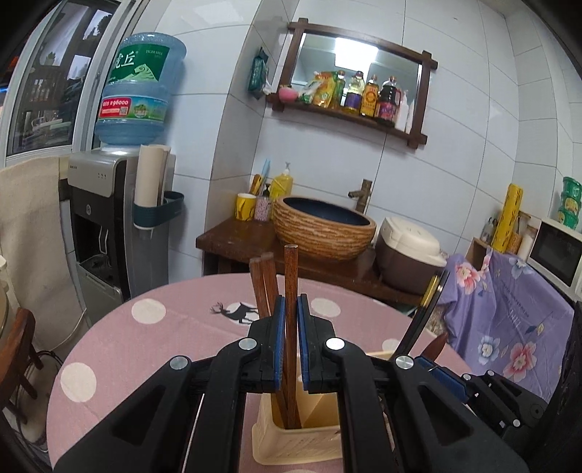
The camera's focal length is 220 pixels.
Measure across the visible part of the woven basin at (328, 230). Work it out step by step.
True size ≈ 33.4 cm
Edge pixels: (273, 215), (369, 243)
Size in the image = √((369 - 273)² + (243 - 215)²) = 100 px
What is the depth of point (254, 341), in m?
0.080
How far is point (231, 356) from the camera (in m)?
0.071
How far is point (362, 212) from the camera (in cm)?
95.8
